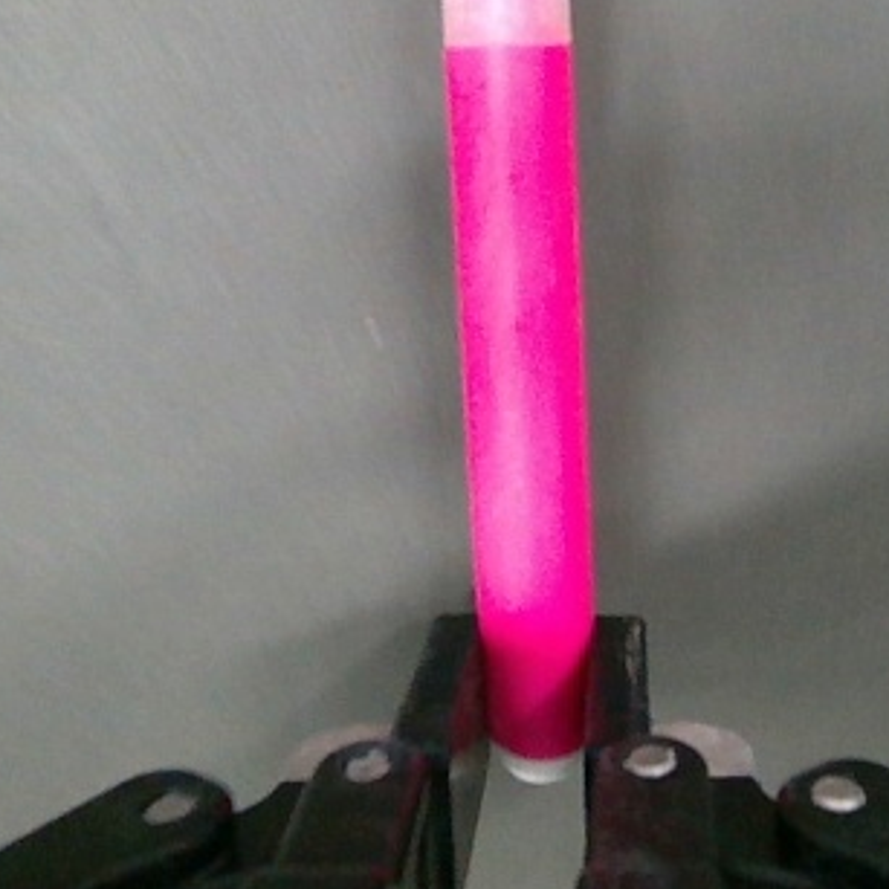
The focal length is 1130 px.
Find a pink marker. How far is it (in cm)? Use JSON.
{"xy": [519, 354], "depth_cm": 13.8}
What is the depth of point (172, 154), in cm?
15.7
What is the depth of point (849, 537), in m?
0.175
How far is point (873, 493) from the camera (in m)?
0.174
